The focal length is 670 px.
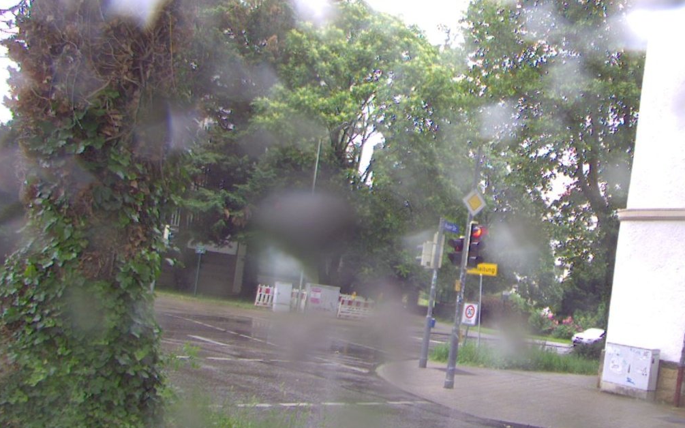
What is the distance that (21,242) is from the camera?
4444cm

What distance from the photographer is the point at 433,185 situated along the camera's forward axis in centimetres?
3533

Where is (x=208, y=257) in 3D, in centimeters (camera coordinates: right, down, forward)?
(-928, 314, 5026)

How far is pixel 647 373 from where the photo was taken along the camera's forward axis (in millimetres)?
12556

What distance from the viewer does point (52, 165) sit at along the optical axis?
3670 centimetres

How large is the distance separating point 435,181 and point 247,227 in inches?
402

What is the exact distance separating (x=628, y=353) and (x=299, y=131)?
24309 mm

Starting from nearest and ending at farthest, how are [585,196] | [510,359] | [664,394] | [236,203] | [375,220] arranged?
[664,394] < [510,359] < [585,196] < [236,203] < [375,220]

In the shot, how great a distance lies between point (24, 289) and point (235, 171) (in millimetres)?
10856

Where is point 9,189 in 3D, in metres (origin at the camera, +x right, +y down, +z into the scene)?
(-18.10, -1.11, 41.52)

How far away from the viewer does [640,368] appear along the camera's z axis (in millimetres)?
12710

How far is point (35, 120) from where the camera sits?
114ft

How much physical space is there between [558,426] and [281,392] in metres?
4.05

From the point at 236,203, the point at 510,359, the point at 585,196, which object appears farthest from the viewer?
the point at 236,203

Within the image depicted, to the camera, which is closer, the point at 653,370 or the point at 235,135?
the point at 653,370

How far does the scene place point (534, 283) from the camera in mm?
65611

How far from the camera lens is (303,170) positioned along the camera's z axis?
34.4 meters

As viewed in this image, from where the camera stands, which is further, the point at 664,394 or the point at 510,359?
the point at 510,359

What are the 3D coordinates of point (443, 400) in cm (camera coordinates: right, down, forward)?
(173, 309, 1127)

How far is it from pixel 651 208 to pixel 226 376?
929 cm

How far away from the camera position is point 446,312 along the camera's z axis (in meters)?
56.1

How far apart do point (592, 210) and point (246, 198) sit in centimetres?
1740

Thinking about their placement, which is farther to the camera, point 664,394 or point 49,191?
point 49,191
